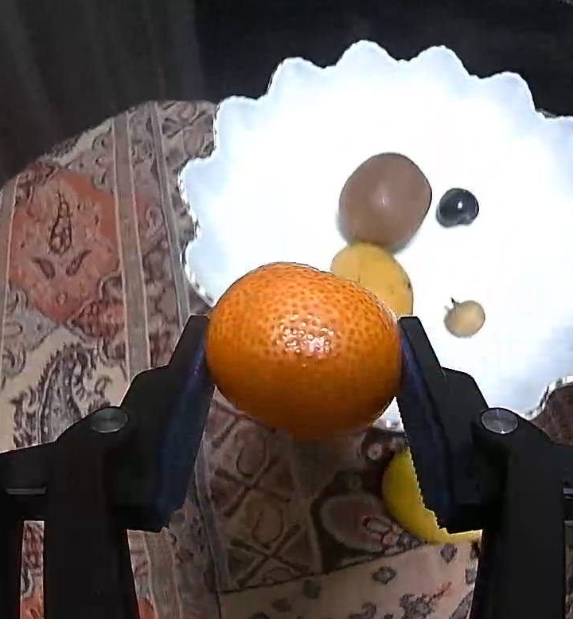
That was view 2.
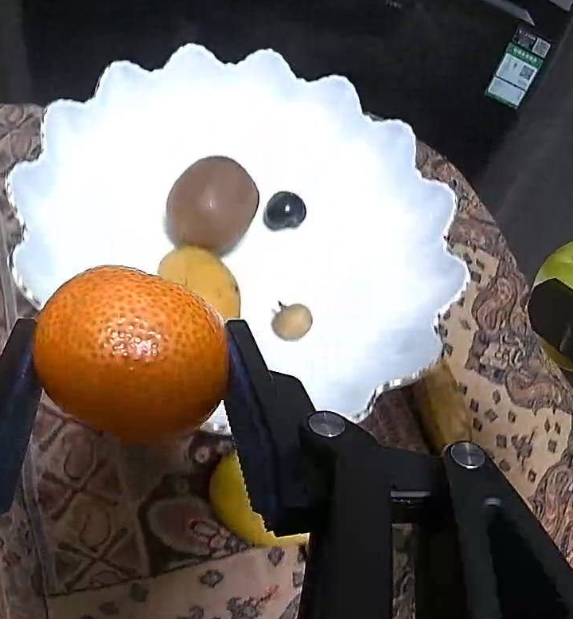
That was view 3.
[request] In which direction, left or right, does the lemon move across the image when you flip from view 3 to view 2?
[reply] right
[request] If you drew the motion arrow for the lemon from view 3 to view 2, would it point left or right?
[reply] right
